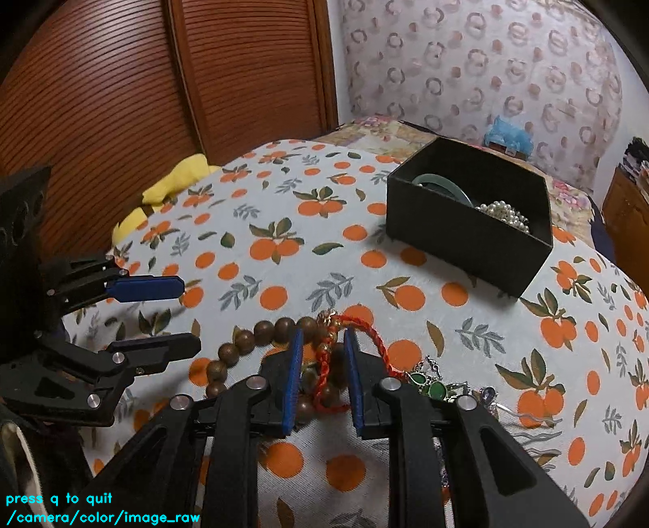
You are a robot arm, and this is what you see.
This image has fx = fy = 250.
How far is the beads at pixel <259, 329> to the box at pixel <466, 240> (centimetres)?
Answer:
About 15.2 cm
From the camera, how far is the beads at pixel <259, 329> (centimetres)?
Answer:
About 15.0 cm
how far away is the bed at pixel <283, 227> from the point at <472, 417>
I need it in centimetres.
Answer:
About 21.0 cm
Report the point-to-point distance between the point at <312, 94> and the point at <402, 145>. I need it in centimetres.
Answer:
About 52.3 cm
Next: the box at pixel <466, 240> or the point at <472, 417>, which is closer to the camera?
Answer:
The point at <472, 417>
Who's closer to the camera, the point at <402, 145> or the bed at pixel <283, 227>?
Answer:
The bed at pixel <283, 227>
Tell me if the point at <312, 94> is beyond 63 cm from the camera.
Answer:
Yes
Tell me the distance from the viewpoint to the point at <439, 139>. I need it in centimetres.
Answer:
About 21.8 cm
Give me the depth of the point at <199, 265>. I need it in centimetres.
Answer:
About 21.0 cm
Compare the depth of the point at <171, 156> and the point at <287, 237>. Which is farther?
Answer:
The point at <171, 156>
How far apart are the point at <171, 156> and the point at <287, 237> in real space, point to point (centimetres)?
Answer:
About 76.7 cm
